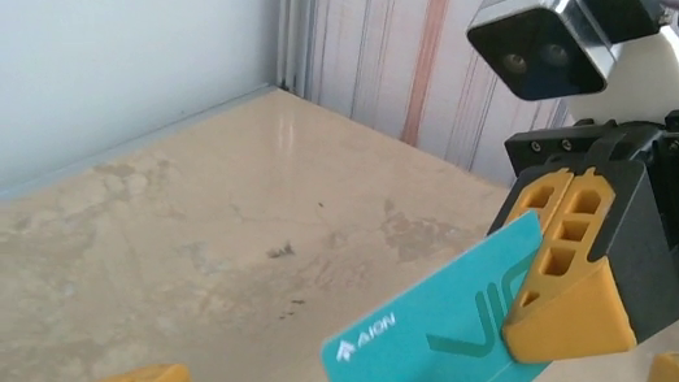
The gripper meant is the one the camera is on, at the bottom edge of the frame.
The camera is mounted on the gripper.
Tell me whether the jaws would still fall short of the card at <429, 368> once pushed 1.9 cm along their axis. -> Yep
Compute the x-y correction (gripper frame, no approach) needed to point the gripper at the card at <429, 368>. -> 0.4 cm right, 3.3 cm down
